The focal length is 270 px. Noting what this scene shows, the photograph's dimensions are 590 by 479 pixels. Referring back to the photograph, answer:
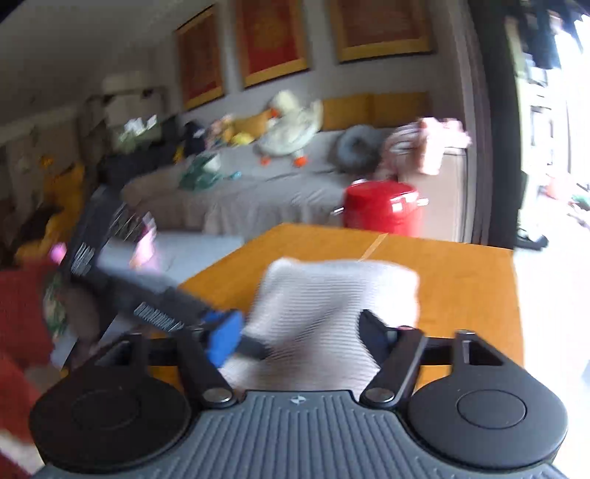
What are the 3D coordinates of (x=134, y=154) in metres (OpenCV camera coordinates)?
(-1.616, -0.934, 2.249)

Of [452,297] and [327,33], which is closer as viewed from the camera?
[452,297]

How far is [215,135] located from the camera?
7.734 ft

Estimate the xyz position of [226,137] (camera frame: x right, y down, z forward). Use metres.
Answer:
(-0.643, -1.000, 2.265)

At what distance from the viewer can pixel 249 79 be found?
1985mm

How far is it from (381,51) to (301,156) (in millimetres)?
930

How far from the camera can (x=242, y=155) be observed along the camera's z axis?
81.46 inches

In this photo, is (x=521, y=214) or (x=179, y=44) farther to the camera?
(x=179, y=44)

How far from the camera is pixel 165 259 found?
90.1 cm

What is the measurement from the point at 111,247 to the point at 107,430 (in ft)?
0.667

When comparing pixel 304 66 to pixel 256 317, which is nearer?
pixel 256 317

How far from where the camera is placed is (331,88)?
1.689m

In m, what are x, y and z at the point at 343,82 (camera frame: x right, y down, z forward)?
(0.306, -1.150, 1.629)

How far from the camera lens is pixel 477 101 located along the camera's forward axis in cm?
82.1

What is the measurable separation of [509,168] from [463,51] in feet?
2.080

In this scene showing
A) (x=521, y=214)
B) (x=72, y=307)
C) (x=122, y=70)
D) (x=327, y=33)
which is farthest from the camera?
(x=122, y=70)

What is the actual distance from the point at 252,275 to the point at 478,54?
1.212 meters

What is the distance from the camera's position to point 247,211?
1.421 meters

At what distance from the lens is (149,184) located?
2134 millimetres

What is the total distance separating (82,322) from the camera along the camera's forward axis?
17.8cm

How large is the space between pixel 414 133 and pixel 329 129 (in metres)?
0.959

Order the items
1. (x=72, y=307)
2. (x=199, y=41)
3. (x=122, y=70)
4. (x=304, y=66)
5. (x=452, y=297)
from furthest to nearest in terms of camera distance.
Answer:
(x=122, y=70) > (x=199, y=41) > (x=304, y=66) > (x=452, y=297) > (x=72, y=307)

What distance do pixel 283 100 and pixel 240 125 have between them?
1.603ft
